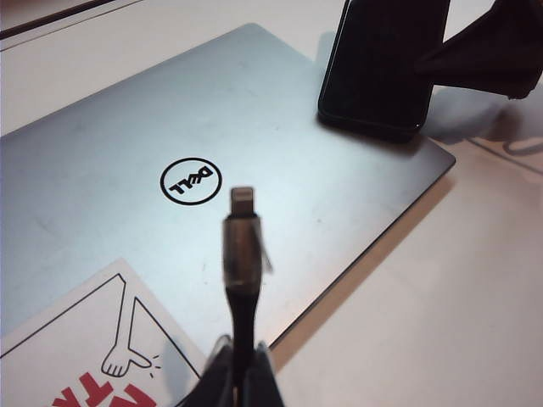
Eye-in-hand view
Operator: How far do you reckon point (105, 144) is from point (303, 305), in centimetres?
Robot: 17.4
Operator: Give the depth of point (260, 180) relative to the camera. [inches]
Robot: 10.4
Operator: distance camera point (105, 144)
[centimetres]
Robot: 26.9
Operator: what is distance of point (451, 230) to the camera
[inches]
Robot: 10.9
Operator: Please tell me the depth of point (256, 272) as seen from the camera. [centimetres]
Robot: 9.3
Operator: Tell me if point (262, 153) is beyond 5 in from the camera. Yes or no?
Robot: yes
